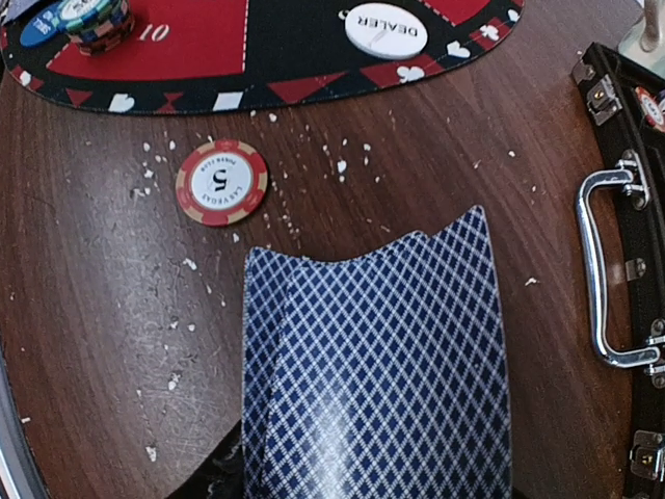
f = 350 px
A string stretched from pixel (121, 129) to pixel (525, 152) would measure 0.208 metres.
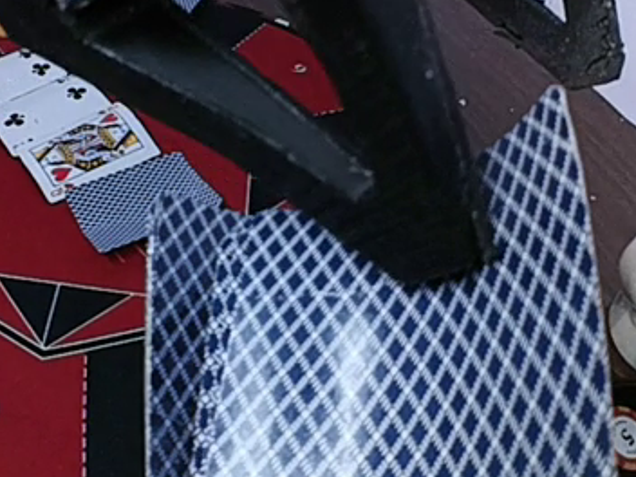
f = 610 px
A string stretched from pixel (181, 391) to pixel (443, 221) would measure 0.045 metres.
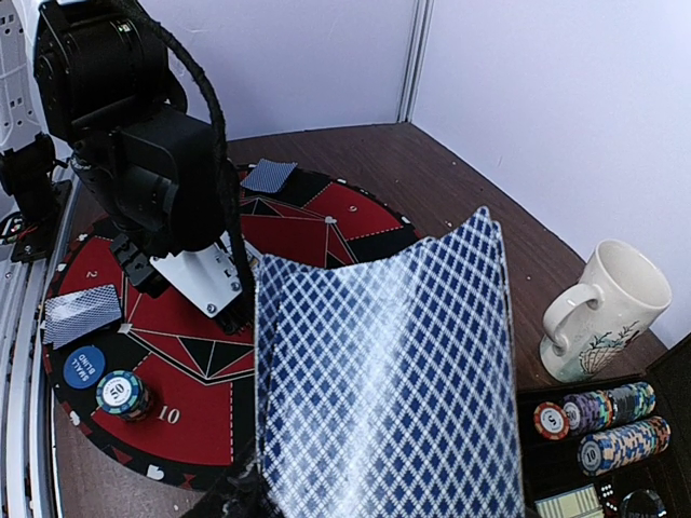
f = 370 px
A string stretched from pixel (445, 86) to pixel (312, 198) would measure 0.419 metres.
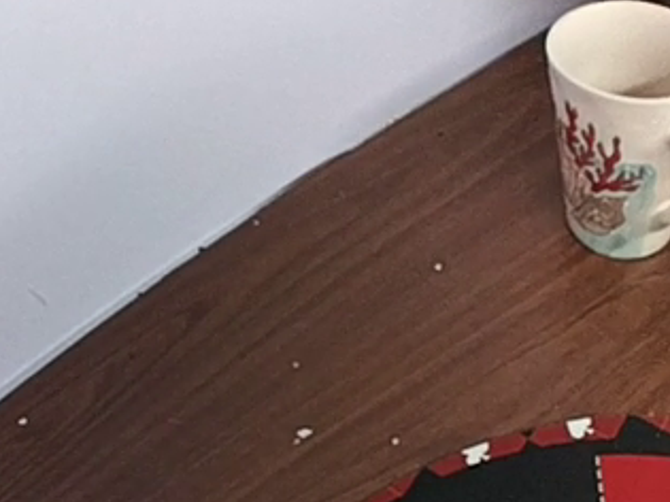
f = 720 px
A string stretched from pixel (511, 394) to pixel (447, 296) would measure 0.080 metres.
